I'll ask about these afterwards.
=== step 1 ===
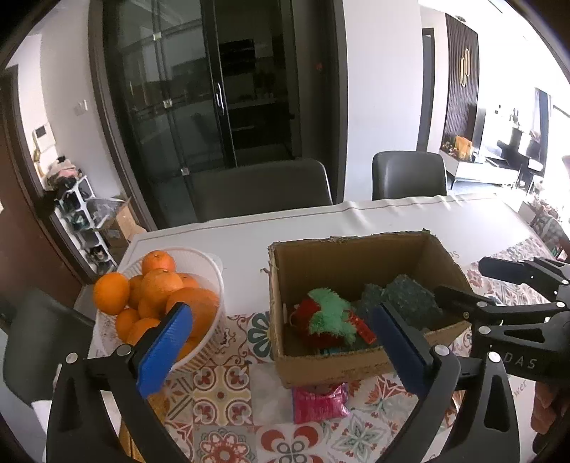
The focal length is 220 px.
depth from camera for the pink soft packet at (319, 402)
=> roughly 0.225 m
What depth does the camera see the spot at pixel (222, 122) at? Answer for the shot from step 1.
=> roughly 1.178 m
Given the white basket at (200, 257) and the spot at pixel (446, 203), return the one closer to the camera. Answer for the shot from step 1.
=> the white basket at (200, 257)
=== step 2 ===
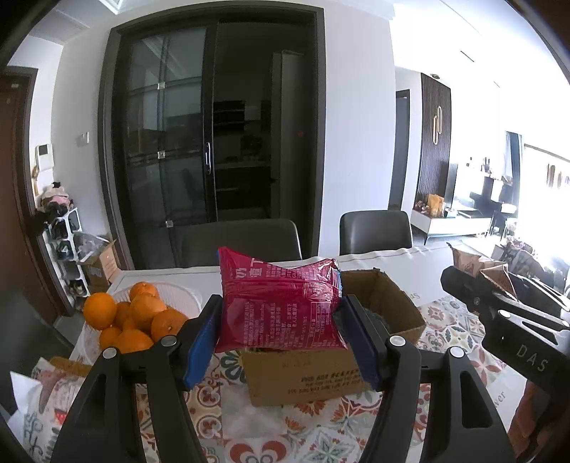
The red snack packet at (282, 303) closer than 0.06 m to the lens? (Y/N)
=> N
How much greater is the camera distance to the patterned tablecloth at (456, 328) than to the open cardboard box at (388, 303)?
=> roughly 0.052 m
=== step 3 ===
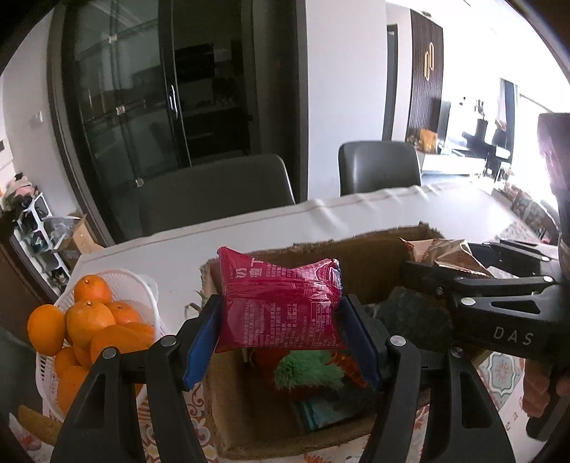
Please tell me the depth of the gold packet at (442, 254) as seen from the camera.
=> roughly 0.137 m
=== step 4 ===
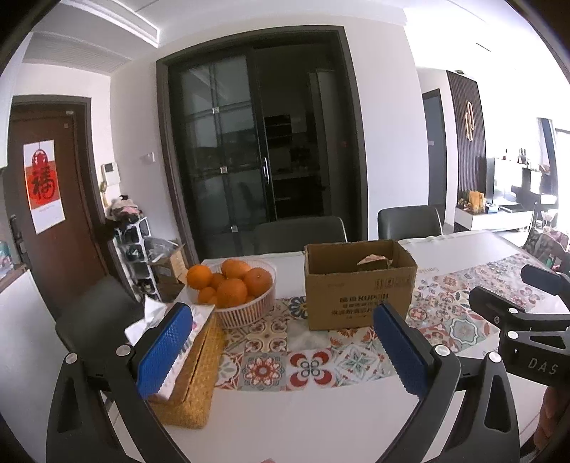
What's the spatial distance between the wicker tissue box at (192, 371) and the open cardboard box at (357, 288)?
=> roughly 0.334 m
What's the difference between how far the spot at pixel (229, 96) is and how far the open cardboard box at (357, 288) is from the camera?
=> roughly 1.000 m
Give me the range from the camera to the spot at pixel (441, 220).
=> roughly 2.743 m
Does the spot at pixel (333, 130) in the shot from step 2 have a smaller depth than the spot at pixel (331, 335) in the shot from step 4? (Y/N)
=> N
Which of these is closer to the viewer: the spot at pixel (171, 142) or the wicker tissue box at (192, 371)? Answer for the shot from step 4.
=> the wicker tissue box at (192, 371)
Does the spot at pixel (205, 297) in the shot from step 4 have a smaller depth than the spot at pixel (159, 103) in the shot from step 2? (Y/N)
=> Y
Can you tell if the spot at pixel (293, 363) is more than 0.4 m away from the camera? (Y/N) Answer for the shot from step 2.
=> N
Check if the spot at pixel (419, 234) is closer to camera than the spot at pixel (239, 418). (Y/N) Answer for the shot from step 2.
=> N
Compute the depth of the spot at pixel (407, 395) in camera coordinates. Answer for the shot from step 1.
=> roughly 0.226 m
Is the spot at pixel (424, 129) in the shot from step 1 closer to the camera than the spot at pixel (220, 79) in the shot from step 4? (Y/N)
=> N
